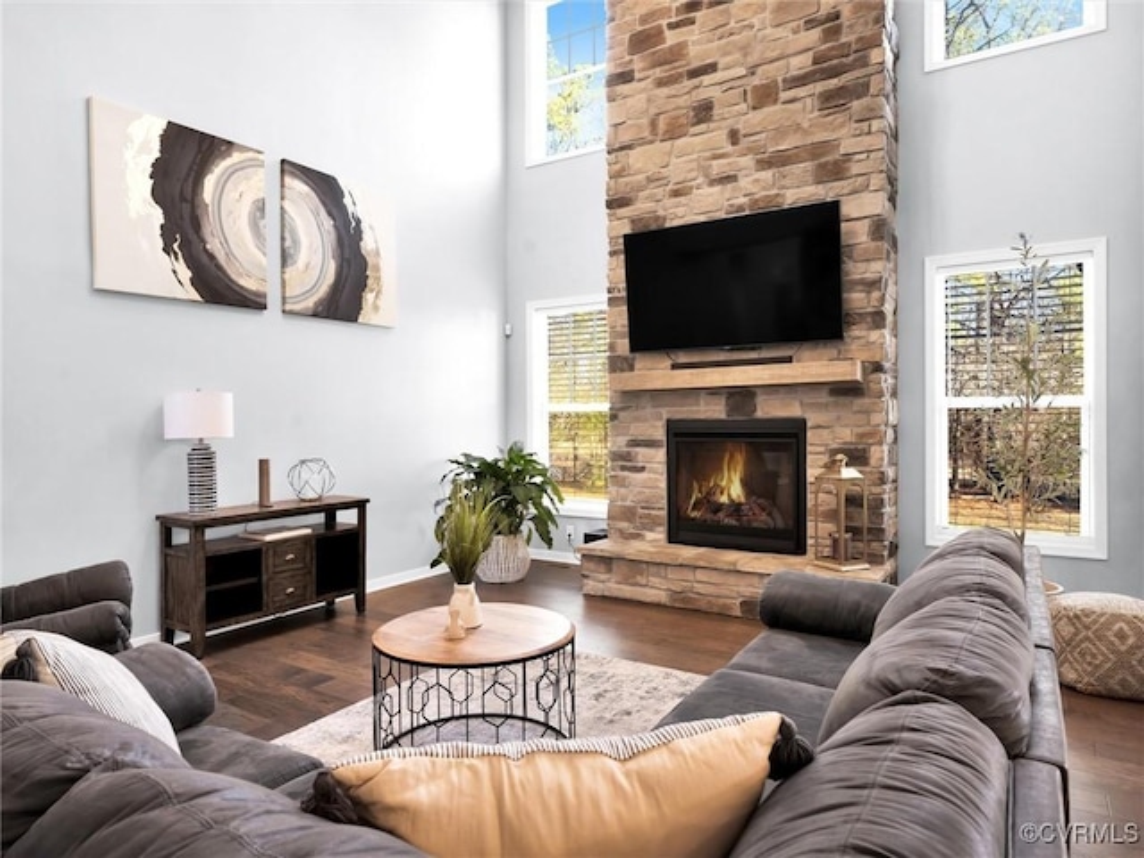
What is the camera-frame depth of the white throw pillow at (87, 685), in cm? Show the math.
Edge pixels: (0, 646), (169, 718)
Real span parallel to the image plane ≈ 35.7 cm
Span in pixels = √((169 − 0)² + (718 − 646)²) = 184 px
Focal length ≈ 740 px
Depth = focal length × real span ÷ span in pixels = 740 × 35.7 ÷ 184 = 143.6 cm
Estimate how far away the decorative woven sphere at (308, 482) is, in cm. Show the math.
Edge pixels: (287, 479), (336, 479)
Real span parallel to the image plane ≈ 31.6 cm
Span in pixels = 336 − 287 = 49 px
Depth = focal length × real span ÷ span in pixels = 740 × 31.6 ÷ 49 = 477.2 cm
